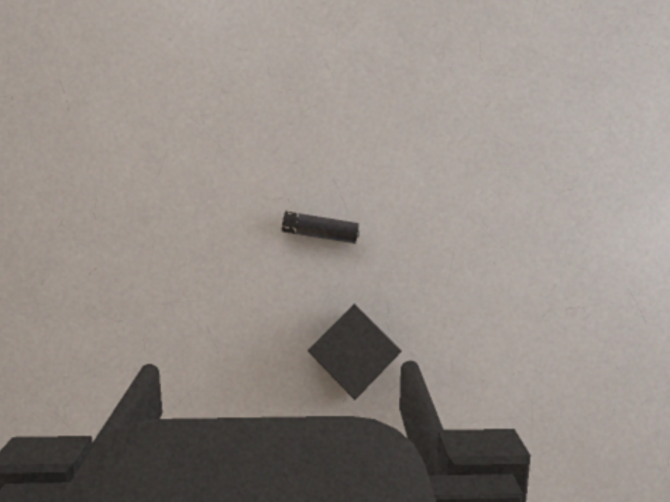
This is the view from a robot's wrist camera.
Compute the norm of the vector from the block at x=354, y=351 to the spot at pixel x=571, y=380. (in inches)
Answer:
The distance from the block at x=354, y=351 to the spot at pixel x=571, y=380 is 5.8 in.
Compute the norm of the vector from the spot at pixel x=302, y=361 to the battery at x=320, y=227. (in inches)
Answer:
The distance from the spot at pixel x=302, y=361 to the battery at x=320, y=227 is 3.4 in.
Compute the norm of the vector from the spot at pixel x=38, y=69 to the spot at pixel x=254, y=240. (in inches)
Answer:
The distance from the spot at pixel x=38, y=69 to the spot at pixel x=254, y=240 is 7.9 in.
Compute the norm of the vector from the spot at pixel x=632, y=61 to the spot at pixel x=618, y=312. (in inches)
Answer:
The distance from the spot at pixel x=632, y=61 to the spot at pixel x=618, y=312 is 7.4 in.
